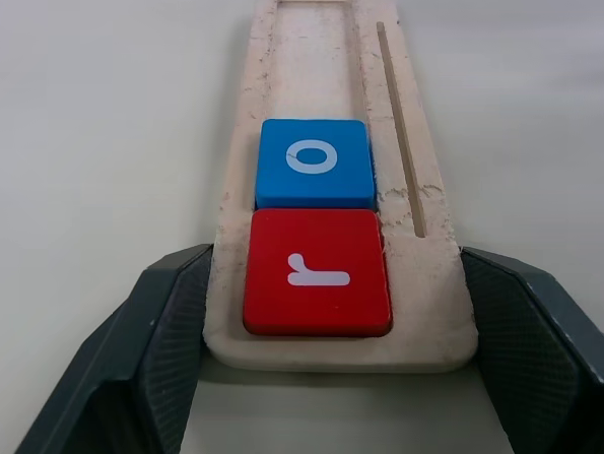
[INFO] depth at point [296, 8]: 17.3 centimeters.
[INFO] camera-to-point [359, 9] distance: 16.4 centimeters.
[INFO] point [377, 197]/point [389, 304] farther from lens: Point [377, 197].
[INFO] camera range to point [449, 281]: 9.1 centimeters.
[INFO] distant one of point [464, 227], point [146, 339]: Point [464, 227].
